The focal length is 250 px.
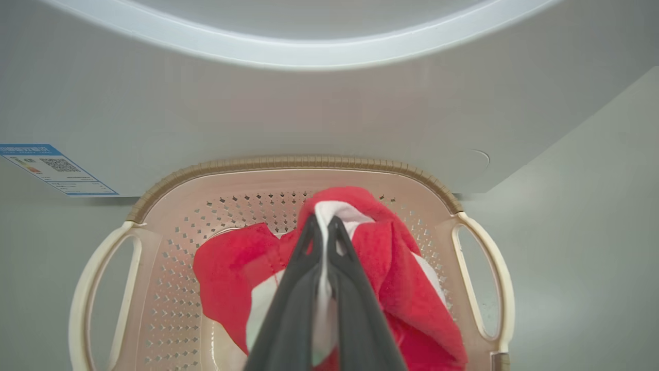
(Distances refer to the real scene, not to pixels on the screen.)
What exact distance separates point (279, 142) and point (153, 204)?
0.377ft

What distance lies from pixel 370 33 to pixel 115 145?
243 millimetres

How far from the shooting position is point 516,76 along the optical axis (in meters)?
0.187

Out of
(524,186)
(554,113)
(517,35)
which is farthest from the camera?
(524,186)

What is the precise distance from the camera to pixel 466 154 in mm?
289

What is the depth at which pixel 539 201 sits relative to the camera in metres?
0.409

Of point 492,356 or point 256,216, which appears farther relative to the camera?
point 256,216

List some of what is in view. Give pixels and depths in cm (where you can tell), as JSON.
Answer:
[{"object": "basket", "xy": [289, 164], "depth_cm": 23.2}, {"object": "blue label", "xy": [57, 169], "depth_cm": 25.6}, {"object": "clothes", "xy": [396, 257]}]

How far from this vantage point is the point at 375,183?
252 mm

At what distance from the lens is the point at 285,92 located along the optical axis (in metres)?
0.188

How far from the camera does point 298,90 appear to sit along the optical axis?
0.187m

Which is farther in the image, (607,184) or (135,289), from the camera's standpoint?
(607,184)

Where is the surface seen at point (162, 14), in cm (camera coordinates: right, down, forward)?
(-10.1, -10.0, 14.6)

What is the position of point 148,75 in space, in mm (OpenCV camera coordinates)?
(-122, -71, 166)

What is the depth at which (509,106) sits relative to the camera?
0.714ft

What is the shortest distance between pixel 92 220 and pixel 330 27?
0.368 meters

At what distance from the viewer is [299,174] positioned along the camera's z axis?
9.54 inches

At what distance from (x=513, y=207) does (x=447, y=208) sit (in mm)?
256
